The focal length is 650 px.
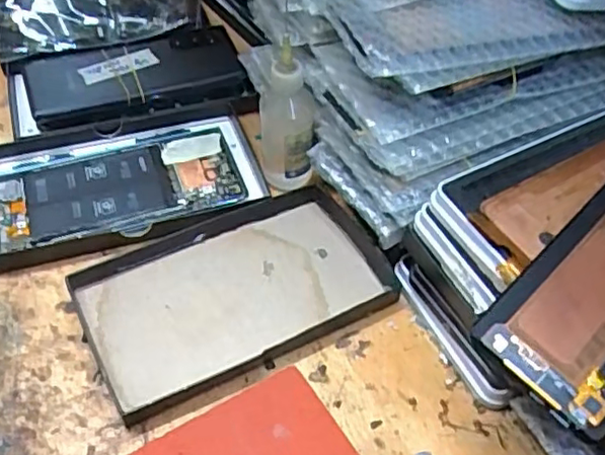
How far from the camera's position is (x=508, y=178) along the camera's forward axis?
0.353 meters

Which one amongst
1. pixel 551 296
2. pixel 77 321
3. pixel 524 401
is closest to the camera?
pixel 551 296

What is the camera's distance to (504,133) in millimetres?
371

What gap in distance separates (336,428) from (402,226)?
4.48 inches

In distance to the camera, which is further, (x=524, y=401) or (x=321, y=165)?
(x=321, y=165)

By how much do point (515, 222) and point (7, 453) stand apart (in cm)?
28.0

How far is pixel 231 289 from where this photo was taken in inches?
15.33

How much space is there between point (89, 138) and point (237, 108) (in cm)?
11.0

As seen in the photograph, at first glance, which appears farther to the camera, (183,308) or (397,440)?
(183,308)

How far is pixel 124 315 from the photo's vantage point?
371mm

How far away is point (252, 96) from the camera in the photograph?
0.480 metres

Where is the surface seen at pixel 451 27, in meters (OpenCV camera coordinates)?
(0.078, -0.104, 0.341)

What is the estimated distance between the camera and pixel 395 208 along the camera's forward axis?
35.9 centimetres

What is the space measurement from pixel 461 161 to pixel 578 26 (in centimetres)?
9.3

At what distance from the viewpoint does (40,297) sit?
0.381m

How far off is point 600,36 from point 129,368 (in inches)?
12.27

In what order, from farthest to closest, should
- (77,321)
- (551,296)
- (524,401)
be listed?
(77,321), (524,401), (551,296)

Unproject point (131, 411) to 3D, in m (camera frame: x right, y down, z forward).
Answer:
(-0.086, 0.092, 0.325)

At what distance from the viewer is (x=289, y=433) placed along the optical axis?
1.084 ft

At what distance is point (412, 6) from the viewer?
1.137 ft

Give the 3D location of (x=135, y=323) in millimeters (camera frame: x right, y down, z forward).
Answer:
(-95, 55, 368)

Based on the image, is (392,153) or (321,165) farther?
(321,165)

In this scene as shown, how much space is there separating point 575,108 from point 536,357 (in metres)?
0.174
